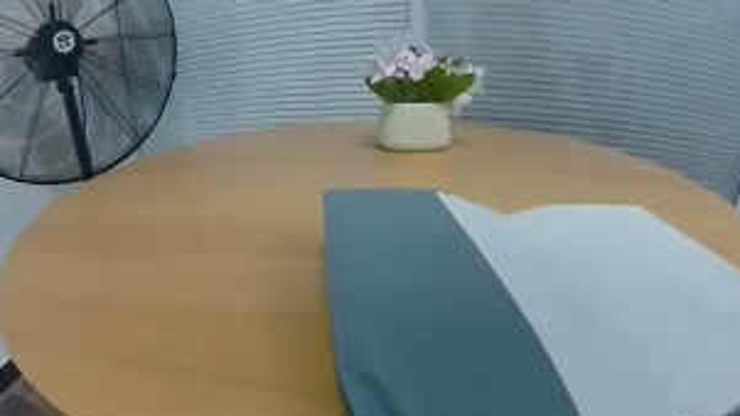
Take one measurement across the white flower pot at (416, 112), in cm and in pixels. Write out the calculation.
Real size ≈ 11.7 cm
Edge pixels: (379, 128), (451, 128)
Size in pixels = 451 − 379 = 72 px
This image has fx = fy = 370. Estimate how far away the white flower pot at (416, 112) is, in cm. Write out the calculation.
Distance = focal length × real size / size in pixels = 370 × 11.7 / 72 = 60.1 cm
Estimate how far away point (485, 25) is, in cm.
88.5
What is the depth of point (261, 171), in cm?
48.4
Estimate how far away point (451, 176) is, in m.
0.45
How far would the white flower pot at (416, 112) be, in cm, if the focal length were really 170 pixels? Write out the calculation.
Distance = focal length × real size / size in pixels = 170 × 11.7 / 72 = 27.6 cm
